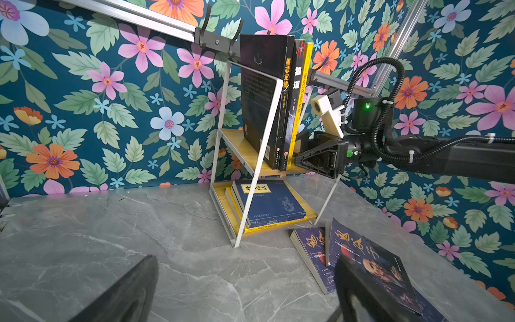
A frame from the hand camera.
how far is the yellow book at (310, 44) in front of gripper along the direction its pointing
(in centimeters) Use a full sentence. Counting only the direction the gripper points, the yellow book at (310, 44) is ahead of the jaw tips by 23.9 cm.
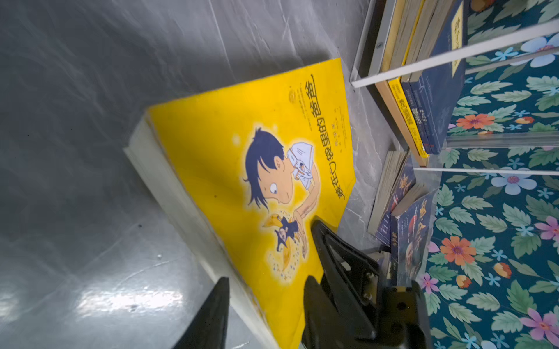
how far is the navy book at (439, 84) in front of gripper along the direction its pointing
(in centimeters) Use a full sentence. Counting only the direction the gripper points, the navy book at (439, 84) is ahead of the jaw tips by 22.2 cm.
